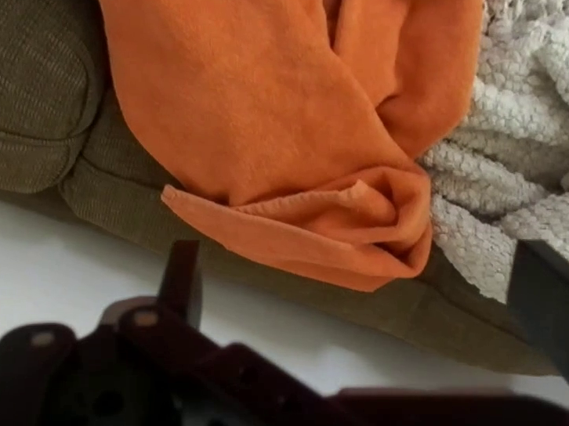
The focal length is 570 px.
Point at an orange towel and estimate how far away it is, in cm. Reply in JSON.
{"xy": [292, 17], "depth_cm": 45.1}
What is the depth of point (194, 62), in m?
0.460
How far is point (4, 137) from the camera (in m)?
0.517
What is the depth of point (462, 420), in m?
0.090
